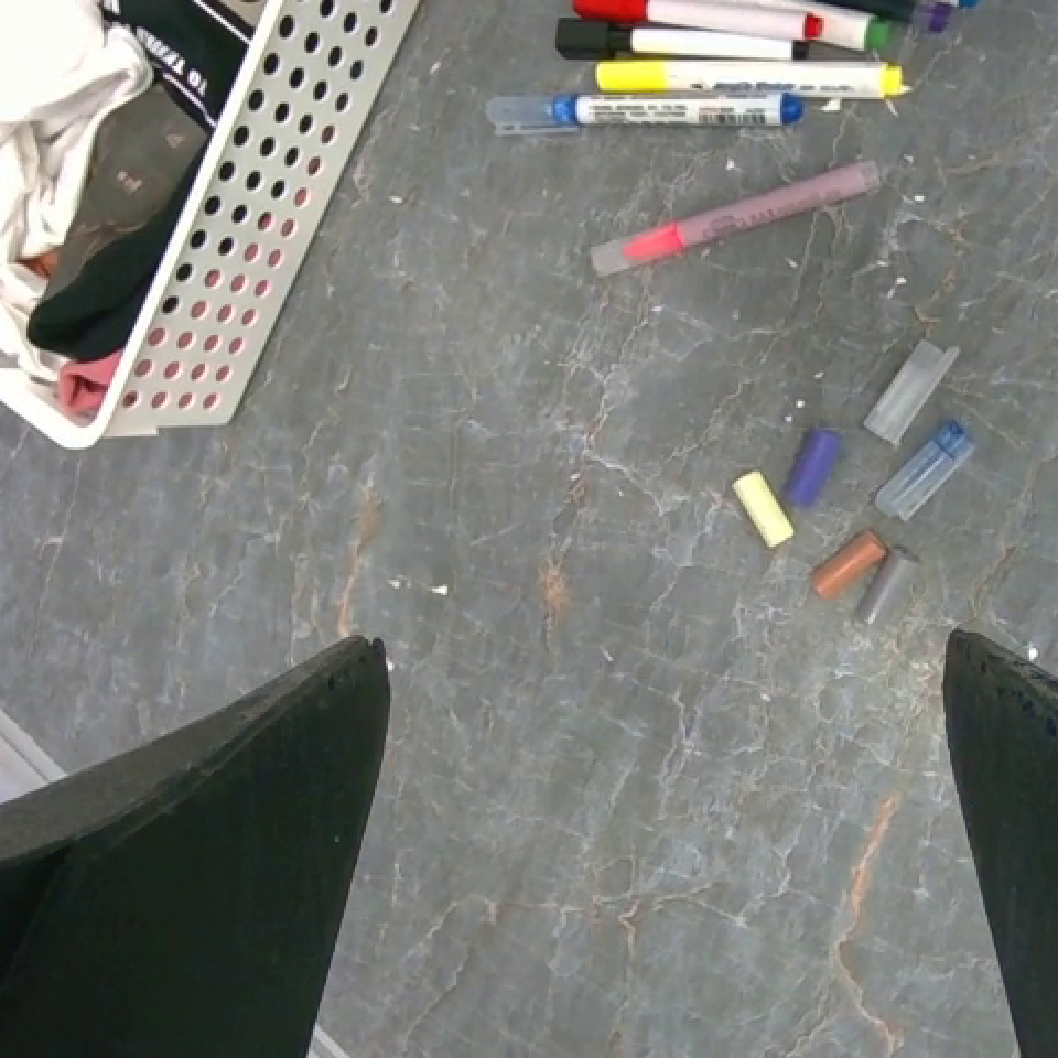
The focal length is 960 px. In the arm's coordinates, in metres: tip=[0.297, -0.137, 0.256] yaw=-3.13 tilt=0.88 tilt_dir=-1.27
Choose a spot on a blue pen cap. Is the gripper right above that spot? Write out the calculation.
Blue pen cap: at (818, 452)
Where the gripper would land: (864, 546)
Offset right in the image ≈ -0.018 m
Offset up in the image ≈ 0.036 m
Image right, in the arm's axes = (cos(yaw), sin(yaw)) = (cos(-3.13), sin(-3.13)) = (-1.000, -0.012)
Image up, in the arm's axes = (-sin(yaw), cos(yaw)) = (0.012, -1.000)
Move = offset right × image right + offset up × image up = -0.018 × (-1.000, -0.012) + 0.036 × (0.012, -1.000) = (0.018, -0.036) m
Goal = tip + move = (0.297, -0.137) + (0.018, -0.036) = (0.315, -0.173) m
Distance to move = √(0.018² + (-0.036)²) = 0.040 m
Lined up (within 0.02 m)? 0.040 ≥ 0.02, so no
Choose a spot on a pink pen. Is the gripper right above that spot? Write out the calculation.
Pink pen: at (843, 181)
Where the gripper would land: (864, 546)
Offset right in the image ≈ -0.007 m
Offset up in the image ≈ 0.139 m
Image right, in the arm's axes = (cos(yaw), sin(yaw)) = (cos(-3.13), sin(-3.13)) = (-1.000, -0.012)
Image up, in the arm's axes = (-sin(yaw), cos(yaw)) = (0.012, -1.000)
Move = offset right × image right + offset up × image up = -0.007 × (-1.000, -0.012) + 0.139 × (0.012, -1.000) = (0.009, -0.139) m
Goal = tip + move = (0.297, -0.137) + (0.009, -0.139) = (0.306, -0.276) m
Distance to move = √(0.009² + (-0.139)²) = 0.139 m
Lined up (within 0.02 m)? 0.139 ≥ 0.02, so no
